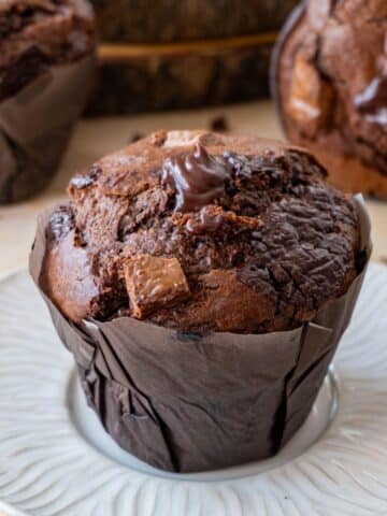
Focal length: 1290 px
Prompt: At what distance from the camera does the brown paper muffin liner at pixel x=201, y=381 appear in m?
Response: Around 0.313 m

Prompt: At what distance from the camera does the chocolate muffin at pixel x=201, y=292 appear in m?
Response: Around 0.308 m

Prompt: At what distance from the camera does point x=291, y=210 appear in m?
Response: Around 0.325 m

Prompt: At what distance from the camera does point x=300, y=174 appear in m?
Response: Around 0.339 m

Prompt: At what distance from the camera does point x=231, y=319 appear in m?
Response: Around 0.305 m

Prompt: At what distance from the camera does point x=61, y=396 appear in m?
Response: Around 0.356 m

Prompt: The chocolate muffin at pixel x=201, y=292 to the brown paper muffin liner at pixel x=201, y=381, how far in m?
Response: Around 0.022 m

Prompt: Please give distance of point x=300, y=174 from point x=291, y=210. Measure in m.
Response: Around 0.018 m

